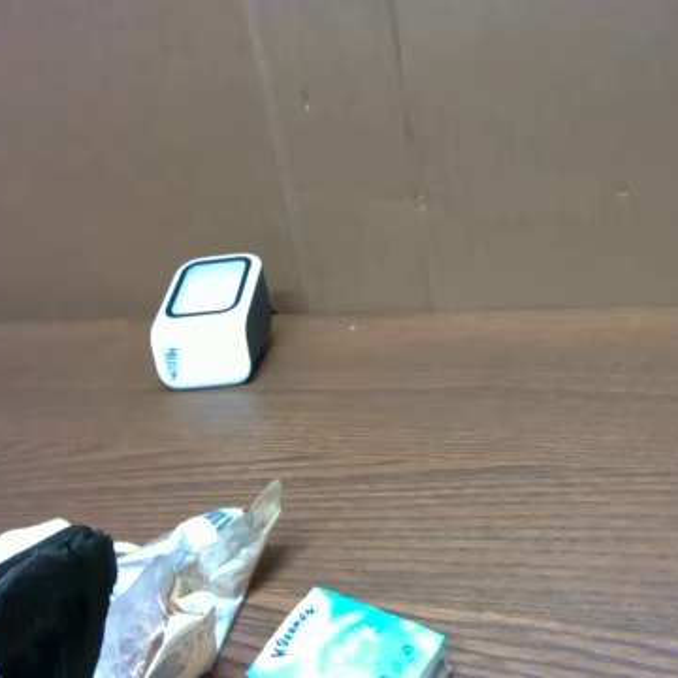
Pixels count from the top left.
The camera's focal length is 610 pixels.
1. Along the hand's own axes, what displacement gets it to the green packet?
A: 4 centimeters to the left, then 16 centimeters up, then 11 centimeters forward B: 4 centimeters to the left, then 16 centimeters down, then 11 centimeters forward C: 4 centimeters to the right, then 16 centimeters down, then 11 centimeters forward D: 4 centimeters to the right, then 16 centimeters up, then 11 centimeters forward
B: 4 centimeters to the left, then 16 centimeters down, then 11 centimeters forward
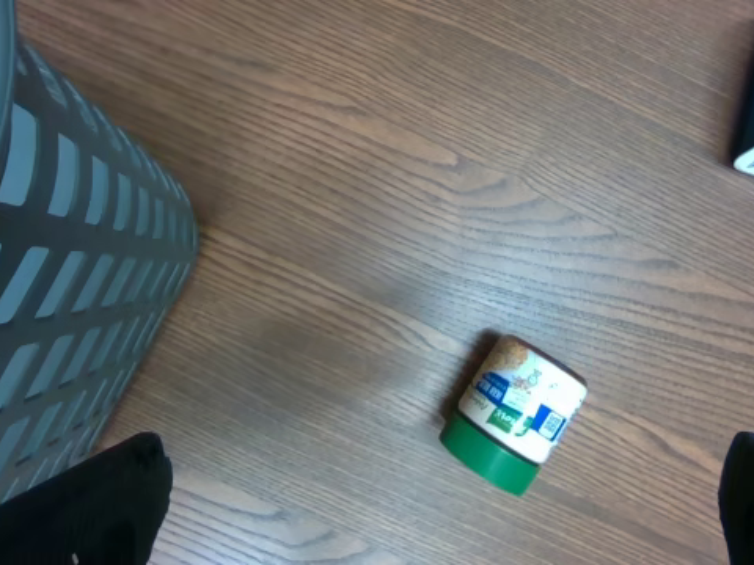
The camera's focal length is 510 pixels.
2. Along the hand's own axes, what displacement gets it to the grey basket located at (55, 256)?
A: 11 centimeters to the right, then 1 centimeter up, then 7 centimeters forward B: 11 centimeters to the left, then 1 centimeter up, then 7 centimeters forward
B: 11 centimeters to the left, then 1 centimeter up, then 7 centimeters forward
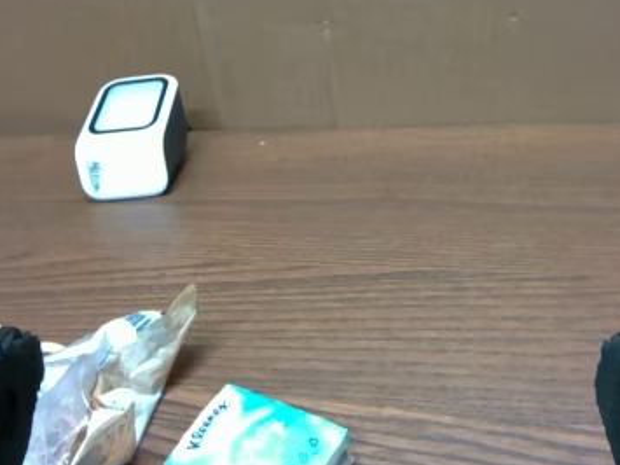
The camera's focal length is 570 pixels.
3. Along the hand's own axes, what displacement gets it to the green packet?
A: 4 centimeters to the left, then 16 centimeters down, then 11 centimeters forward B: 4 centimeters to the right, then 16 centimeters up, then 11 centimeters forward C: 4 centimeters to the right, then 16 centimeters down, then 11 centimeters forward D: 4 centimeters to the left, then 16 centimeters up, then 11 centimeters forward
A: 4 centimeters to the left, then 16 centimeters down, then 11 centimeters forward
